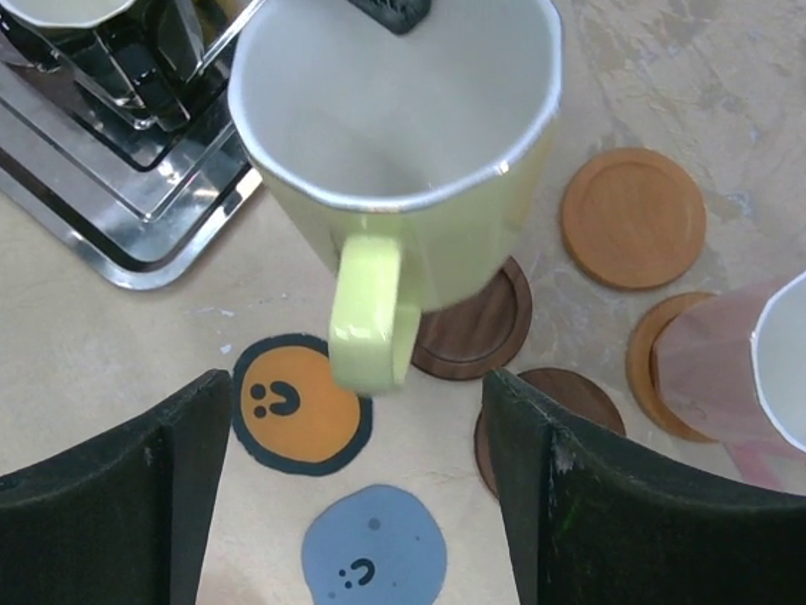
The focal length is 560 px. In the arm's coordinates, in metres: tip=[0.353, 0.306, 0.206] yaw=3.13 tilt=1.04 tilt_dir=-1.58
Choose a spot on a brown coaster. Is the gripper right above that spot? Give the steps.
Brown coaster: at (631, 211)
Spot straight below the gripper: (356, 379)
Error right in the picture ≈ 0.169 m
Error up in the picture ≈ 0.110 m
Picture right, in the arm's axes = (cos(yaw), sin(yaw)) = (cos(3.13), sin(3.13)) = (-1.000, 0.012)
Picture up, in the arm's axes = (-sin(yaw), cos(yaw)) = (-0.012, -1.000)
Move = error right * picture right + error up * picture up = 0.169 * (-1.000, 0.012) + 0.110 * (-0.012, -1.000) = (-0.170, -0.108) m
Target = tip + move = (0.353, 0.306) + (-0.170, -0.108) = (0.183, 0.198) m
Distance to move = sqrt((-0.170)^2 + (-0.108)^2) = 0.201 m
Lined up (within 0.02 m)? 0.201 >= 0.02, so no
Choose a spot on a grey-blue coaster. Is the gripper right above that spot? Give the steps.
Grey-blue coaster: at (374, 551)
Spot straight below the gripper: (356, 379)
Error right in the picture ≈ 0.008 m
Error up in the picture ≈ -0.093 m
Picture right, in the arm's axes = (cos(yaw), sin(yaw)) = (cos(3.13), sin(3.13)) = (-1.000, 0.012)
Picture up, in the arm's axes = (-sin(yaw), cos(yaw)) = (-0.012, -1.000)
Move = error right * picture right + error up * picture up = 0.008 * (-1.000, 0.012) + (-0.093) * (-0.012, -1.000) = (-0.007, 0.093) m
Target = tip + move = (0.353, 0.306) + (-0.007, 0.093) = (0.346, 0.399) m
Distance to move = sqrt((-0.007)^2 + 0.093^2) = 0.093 m
Lined up (within 0.02 m)? 0.093 >= 0.02, so no
